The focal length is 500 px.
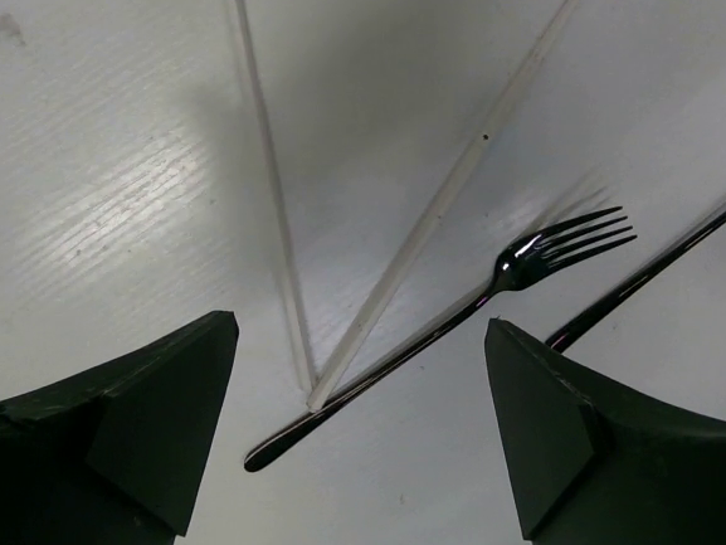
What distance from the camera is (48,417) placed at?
0.071m

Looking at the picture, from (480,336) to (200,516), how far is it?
17.1 cm

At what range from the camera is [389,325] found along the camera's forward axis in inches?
9.02

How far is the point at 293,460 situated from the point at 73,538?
0.600ft

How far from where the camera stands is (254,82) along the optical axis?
18.4 cm

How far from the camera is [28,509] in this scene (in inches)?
2.60

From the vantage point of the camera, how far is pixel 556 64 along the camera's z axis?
19.5 centimetres

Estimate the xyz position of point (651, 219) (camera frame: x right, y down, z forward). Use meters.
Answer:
(0.135, -0.025, 0.226)

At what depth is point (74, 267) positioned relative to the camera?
0.661 feet

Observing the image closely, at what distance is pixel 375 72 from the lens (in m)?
0.188

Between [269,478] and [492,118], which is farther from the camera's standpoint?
[269,478]

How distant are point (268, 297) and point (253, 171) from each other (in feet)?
0.179

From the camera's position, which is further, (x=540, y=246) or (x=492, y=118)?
(x=540, y=246)

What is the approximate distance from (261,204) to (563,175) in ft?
0.426

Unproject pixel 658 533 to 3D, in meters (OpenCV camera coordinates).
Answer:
(0.038, 0.033, 0.061)

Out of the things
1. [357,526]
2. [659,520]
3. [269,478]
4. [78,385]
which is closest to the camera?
[659,520]

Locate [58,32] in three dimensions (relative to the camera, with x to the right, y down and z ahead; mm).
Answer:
(-105, -83, 171)

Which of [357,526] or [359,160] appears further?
[357,526]

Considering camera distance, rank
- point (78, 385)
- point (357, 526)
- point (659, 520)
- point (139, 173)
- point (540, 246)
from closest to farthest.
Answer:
point (659, 520) < point (78, 385) < point (139, 173) < point (540, 246) < point (357, 526)

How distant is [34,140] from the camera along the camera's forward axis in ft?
0.599

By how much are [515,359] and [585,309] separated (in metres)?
0.143

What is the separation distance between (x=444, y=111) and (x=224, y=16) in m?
0.089

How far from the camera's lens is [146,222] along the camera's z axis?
7.80 inches
